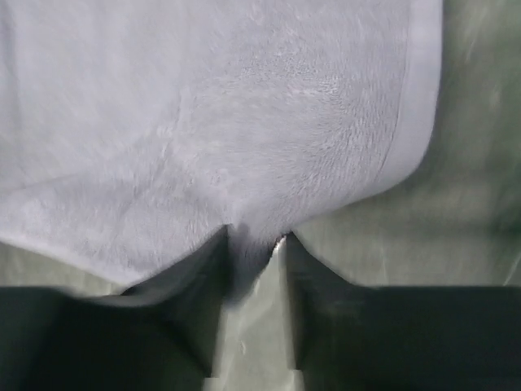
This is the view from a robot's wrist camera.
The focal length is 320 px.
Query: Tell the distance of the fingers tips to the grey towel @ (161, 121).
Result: 12.0cm
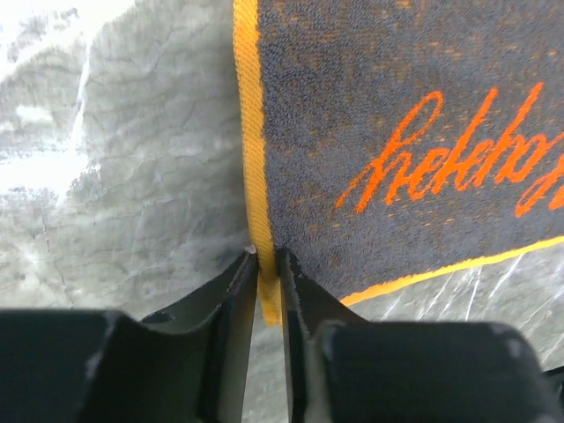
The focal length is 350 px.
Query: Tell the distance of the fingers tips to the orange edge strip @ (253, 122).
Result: 5.6cm
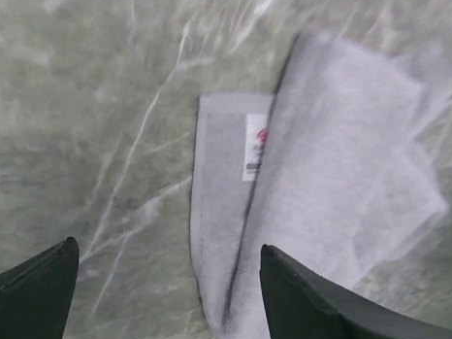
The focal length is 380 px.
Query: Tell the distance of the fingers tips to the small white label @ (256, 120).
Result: 16.6cm
